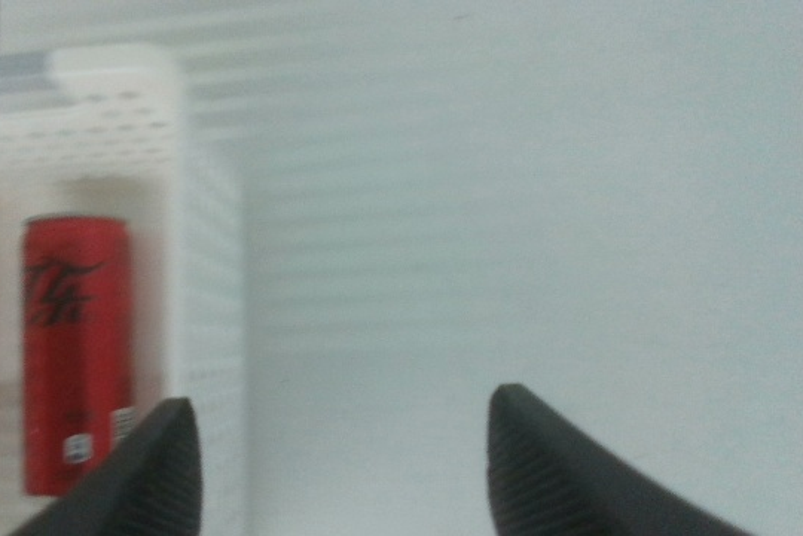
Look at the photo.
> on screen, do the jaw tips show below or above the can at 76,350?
below
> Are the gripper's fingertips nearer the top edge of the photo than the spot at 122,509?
yes
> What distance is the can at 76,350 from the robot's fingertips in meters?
0.259
